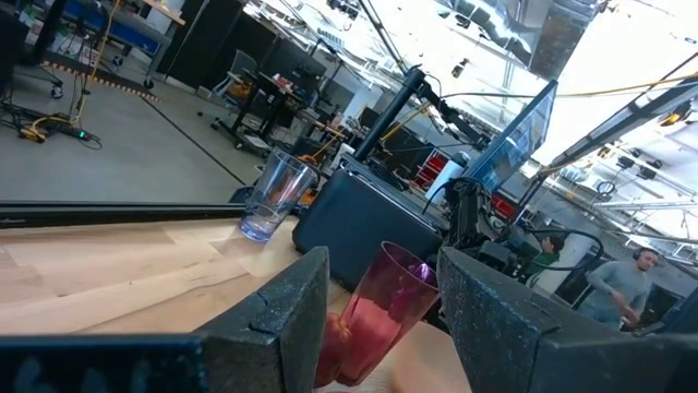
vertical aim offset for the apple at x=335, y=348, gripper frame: down 8.0 in
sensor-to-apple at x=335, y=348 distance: 13.8 in
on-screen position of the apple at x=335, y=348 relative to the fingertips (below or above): below
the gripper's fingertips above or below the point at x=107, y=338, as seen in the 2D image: above
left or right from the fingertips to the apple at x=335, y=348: left
